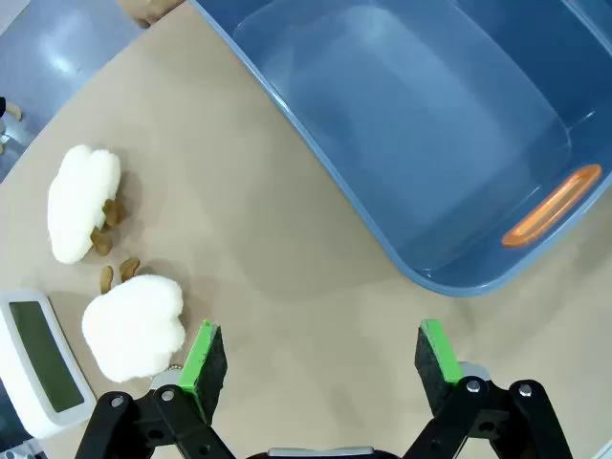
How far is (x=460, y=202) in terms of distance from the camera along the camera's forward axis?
0.23m

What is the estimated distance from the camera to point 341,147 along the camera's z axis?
0.788 feet

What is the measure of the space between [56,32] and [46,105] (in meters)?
0.55

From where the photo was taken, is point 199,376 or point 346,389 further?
point 346,389

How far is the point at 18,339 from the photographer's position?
211 mm

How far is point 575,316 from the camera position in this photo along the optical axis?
207mm

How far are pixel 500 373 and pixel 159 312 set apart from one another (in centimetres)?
24.7

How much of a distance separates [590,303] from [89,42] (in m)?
1.95

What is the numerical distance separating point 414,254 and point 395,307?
39 mm

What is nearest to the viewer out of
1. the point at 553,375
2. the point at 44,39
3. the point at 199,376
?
the point at 199,376

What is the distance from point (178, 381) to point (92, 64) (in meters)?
1.71

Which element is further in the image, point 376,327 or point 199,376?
point 376,327

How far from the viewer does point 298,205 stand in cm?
24.9

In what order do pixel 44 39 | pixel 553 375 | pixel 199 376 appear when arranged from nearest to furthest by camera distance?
pixel 199 376 < pixel 553 375 < pixel 44 39

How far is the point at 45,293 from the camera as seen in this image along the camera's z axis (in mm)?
278

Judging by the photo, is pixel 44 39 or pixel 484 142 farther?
pixel 44 39

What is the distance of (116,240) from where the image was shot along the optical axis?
0.27 metres

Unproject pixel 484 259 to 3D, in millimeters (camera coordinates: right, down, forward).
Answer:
(97, 13, 171)

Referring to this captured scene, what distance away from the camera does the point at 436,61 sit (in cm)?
23.7

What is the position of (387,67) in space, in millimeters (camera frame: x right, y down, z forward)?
(64, -130, 242)

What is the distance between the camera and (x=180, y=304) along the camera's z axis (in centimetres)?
22.4

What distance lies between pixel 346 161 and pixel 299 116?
0.160 ft

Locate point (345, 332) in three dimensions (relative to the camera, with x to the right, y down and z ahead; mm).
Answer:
(28, 68, 234)
